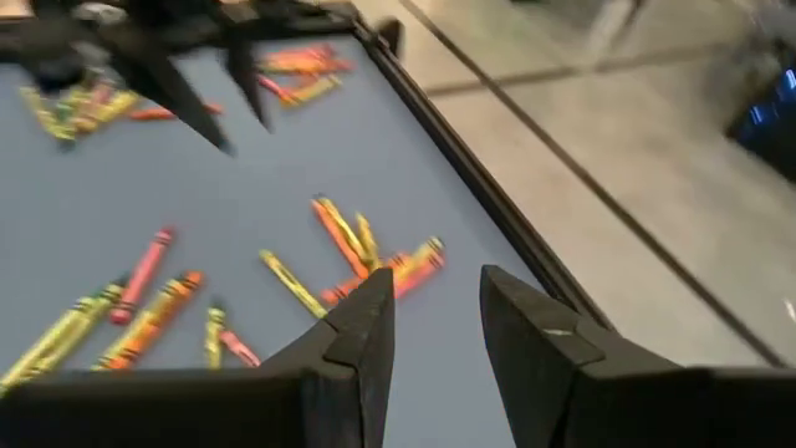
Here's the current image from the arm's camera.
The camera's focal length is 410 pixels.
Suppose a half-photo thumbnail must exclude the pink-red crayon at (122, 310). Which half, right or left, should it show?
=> right
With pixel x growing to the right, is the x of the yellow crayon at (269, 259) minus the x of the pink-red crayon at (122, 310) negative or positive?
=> positive
